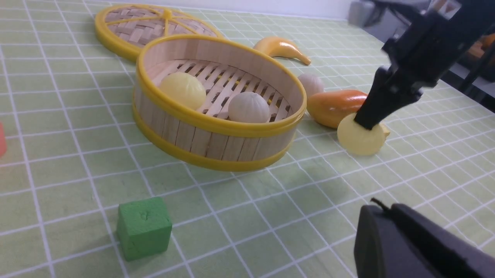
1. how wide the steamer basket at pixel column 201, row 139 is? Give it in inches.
7.7 inches
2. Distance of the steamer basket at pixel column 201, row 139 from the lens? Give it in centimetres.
37.3 centimetres
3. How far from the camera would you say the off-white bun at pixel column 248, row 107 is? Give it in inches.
16.0 inches
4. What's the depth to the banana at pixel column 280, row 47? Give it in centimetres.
68.3 centimetres
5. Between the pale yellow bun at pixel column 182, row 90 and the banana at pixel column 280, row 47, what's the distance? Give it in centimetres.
33.9 centimetres
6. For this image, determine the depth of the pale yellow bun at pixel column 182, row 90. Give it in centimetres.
40.0 centimetres
